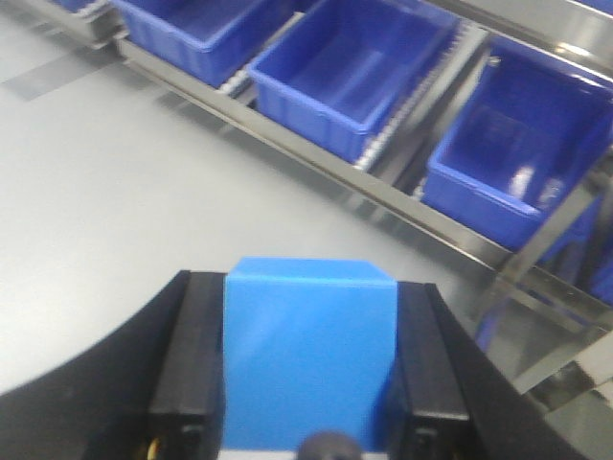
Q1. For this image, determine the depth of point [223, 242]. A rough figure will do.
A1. 1.31 m.

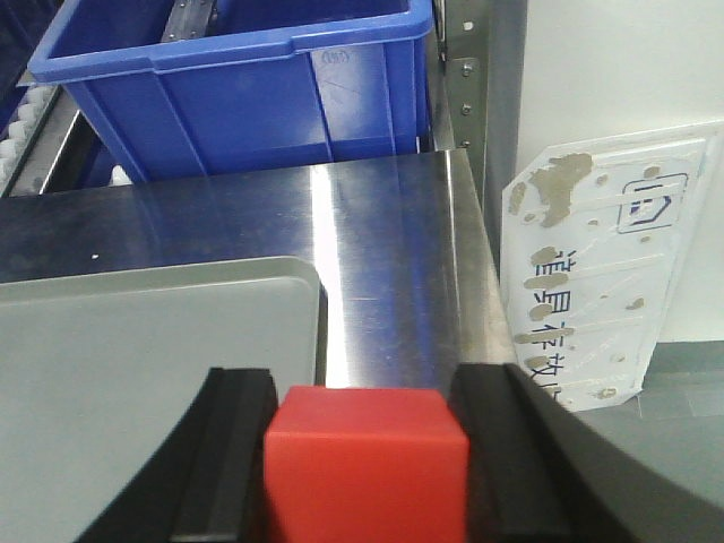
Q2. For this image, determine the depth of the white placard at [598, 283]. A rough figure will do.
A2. 0.96 m.

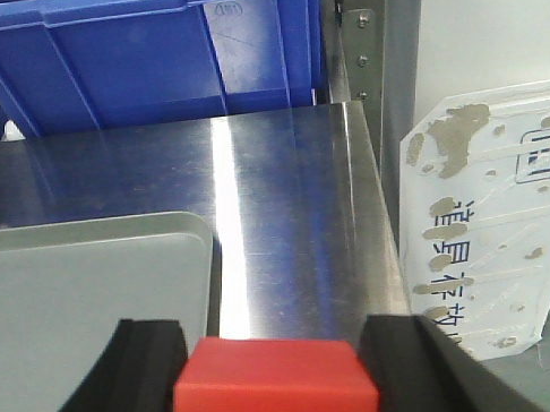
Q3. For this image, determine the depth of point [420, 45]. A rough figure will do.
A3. 0.73 m.

